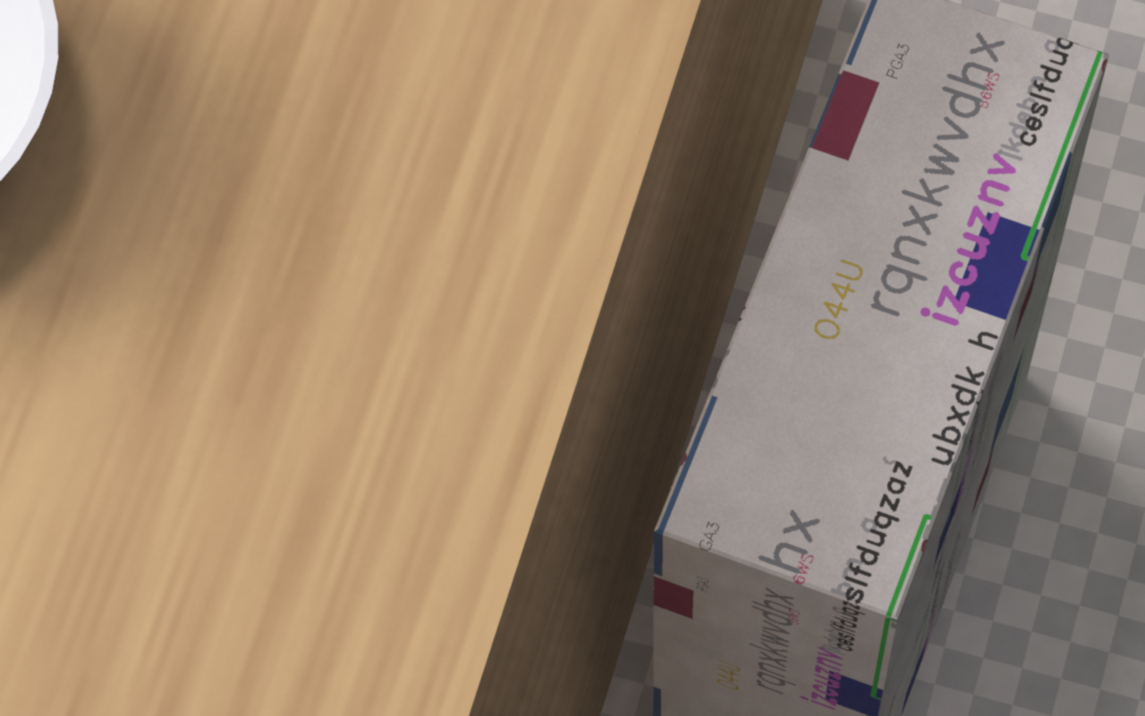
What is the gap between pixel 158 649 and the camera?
0.81 meters

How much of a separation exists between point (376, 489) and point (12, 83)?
125 millimetres

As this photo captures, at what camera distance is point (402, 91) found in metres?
0.85

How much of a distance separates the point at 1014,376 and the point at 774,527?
177 millimetres

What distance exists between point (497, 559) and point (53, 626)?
9.6 centimetres

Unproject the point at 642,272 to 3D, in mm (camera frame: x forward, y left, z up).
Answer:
(894, -17, 20)

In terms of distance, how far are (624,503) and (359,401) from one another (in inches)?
7.18

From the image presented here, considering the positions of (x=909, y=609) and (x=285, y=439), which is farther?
(x=909, y=609)

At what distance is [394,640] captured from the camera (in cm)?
80.6

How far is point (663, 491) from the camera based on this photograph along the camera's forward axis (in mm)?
1093

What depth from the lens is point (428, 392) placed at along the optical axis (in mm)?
827

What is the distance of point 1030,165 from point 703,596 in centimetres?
13.1

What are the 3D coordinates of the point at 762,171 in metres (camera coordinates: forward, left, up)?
(1.128, -0.057, 0.056)

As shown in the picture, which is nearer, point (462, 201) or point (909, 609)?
point (462, 201)

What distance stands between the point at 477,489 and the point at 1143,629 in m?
0.34

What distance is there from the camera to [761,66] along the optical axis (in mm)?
1041

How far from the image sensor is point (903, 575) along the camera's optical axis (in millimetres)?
874

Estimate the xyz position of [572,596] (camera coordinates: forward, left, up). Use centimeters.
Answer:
(93.4, 0.0, -5.9)

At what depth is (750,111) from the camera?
41.13 inches

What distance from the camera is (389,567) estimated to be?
81.2 centimetres
